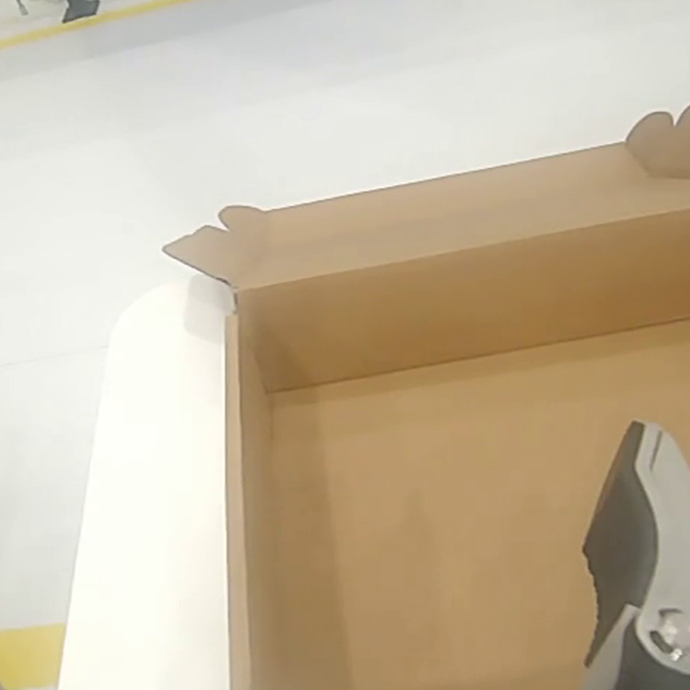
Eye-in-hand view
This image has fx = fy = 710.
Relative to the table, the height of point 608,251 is 2.0 inches.
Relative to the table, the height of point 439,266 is 2.3 inches.
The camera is 12.3 inches above the table.
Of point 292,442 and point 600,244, point 600,244 is higher.
